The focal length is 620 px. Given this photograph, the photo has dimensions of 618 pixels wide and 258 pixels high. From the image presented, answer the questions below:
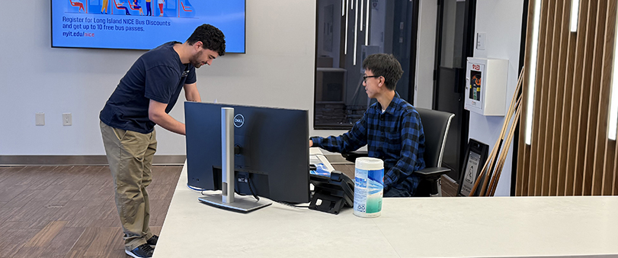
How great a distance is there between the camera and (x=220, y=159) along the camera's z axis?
96.2 inches

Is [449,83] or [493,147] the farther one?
[449,83]

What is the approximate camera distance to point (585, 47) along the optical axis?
10.4ft

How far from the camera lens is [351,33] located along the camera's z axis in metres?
6.89

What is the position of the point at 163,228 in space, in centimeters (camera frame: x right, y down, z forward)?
(-47, 32, 205)

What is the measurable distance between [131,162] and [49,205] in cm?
173

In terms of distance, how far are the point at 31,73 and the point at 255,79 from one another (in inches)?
86.6

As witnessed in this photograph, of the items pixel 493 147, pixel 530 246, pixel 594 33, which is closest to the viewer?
pixel 530 246

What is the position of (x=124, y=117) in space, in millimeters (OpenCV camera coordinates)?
(-1040, -63, 3617)

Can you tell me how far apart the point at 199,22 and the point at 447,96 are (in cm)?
262

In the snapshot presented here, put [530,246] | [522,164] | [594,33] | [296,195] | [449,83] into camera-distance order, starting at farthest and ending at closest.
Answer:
[449,83]
[522,164]
[594,33]
[296,195]
[530,246]

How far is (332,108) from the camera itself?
704cm

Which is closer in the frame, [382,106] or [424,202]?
[424,202]

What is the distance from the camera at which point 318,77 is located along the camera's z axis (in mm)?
6941

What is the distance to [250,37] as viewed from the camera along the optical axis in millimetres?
6578

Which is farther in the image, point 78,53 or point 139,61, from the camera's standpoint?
point 78,53

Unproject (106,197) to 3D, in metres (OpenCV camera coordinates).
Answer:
(-1.67, 0.56, 5.30)

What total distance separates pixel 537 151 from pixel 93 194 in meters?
3.64

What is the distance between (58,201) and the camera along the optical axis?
517cm

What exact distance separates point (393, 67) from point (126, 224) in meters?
1.87

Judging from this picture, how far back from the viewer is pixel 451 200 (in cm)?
242

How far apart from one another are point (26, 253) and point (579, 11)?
350cm

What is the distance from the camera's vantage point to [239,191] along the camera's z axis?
242 centimetres
